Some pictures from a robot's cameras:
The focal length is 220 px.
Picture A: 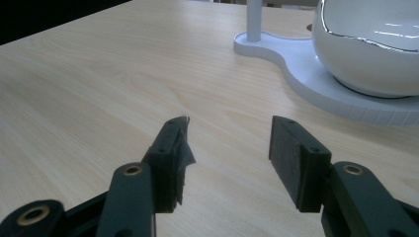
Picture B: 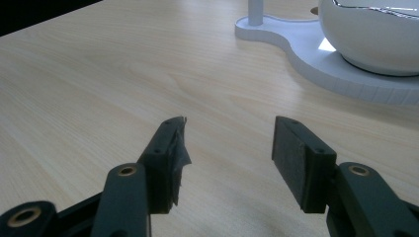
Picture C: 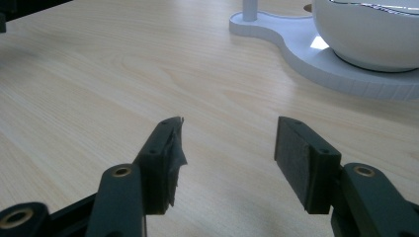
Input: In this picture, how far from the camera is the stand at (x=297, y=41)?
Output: About 24.0 centimeters
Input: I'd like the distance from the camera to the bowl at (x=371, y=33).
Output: About 15.6 centimeters
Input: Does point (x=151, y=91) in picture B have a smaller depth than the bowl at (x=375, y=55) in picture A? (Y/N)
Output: N
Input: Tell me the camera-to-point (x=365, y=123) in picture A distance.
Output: About 19.4 centimeters
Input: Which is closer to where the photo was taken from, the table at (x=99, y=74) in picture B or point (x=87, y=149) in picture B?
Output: Point (x=87, y=149) in picture B
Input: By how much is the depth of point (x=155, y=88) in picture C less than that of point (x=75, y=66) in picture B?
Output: 8.5 centimeters
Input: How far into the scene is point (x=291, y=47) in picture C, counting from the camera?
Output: About 23.2 centimeters
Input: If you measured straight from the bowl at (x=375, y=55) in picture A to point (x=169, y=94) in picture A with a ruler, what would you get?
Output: About 20.0 centimeters
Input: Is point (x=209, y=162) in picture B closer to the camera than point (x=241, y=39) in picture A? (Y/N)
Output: Y
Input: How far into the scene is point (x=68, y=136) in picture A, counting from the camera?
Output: About 22.3 centimeters
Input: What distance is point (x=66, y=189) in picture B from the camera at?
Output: About 16.2 centimeters
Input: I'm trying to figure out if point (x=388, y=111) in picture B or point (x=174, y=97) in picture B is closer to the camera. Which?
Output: Point (x=388, y=111) in picture B
